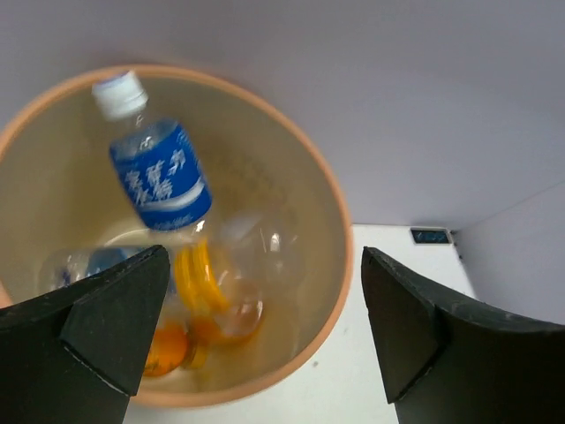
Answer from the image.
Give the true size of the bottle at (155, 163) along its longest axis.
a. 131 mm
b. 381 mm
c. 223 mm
a
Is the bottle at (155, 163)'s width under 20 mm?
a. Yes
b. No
b
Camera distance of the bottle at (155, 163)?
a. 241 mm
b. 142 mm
a
